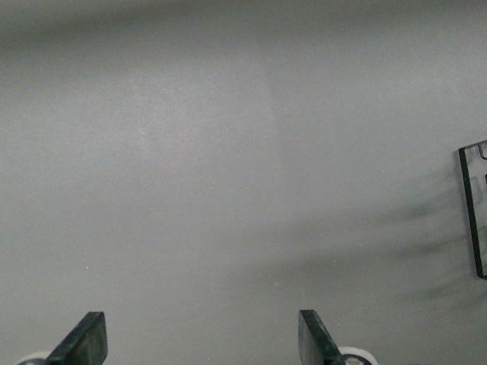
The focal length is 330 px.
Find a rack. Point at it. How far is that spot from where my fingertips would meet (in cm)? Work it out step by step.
Where the fingertips would meet: at (203, 332), depth ≈ 16.4 cm
Rack: at (476, 213), depth ≈ 54.1 cm
Forward = object depth − fingertip depth = 54.1 − 16.4 = 37.7 cm
Right of the fingertips ≈ 42.8 cm
Down from the fingertips ≈ -5.2 cm
Straight-line distance = √(forward² + right² + down²) = √(37.7² + 42.8² + (-5.2)²) = 57.3 cm
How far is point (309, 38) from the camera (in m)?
0.508
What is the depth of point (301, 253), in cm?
55.9
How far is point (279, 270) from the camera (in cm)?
56.4
